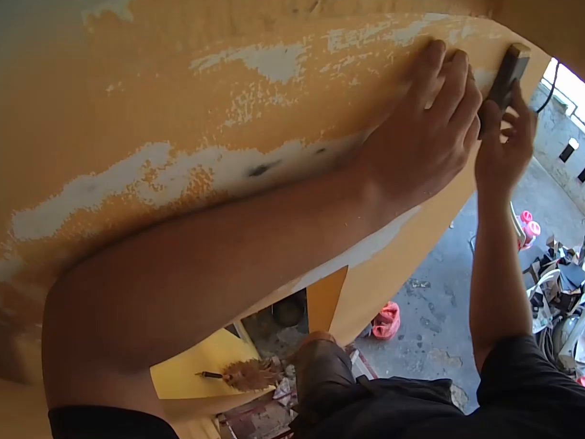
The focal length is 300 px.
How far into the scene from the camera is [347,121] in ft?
0.647

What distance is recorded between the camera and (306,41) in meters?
0.133

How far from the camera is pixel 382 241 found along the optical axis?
45.7cm

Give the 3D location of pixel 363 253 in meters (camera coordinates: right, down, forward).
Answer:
(0.111, 0.054, 0.457)

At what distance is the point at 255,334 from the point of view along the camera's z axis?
263.0cm

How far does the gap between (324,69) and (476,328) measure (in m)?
0.392

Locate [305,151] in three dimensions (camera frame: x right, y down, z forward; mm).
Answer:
(9, -47, 204)

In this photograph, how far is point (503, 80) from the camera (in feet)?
0.760

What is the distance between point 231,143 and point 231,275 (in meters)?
0.077

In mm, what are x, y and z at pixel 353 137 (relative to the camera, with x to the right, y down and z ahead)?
(46, -63, 215)

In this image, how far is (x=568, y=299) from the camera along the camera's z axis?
5.526 feet

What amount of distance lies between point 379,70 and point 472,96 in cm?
8.1

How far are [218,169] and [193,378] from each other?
70.6 centimetres

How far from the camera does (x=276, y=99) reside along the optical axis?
0.157 meters

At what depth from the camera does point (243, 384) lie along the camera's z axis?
101.4 cm

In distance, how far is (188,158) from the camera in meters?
0.159
